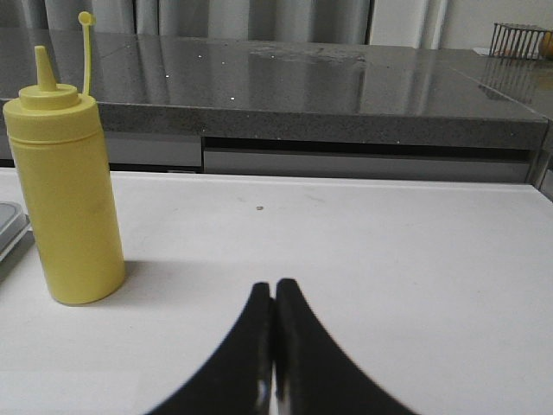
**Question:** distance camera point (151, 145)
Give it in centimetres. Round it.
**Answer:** ~58 cm.

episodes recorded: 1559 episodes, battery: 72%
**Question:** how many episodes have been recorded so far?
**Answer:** 1559 episodes

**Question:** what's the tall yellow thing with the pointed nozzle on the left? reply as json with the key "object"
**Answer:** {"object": "squeeze bottle"}

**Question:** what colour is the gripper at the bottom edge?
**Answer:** black

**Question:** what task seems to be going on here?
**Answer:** unclear, maybe reaching for something on the table

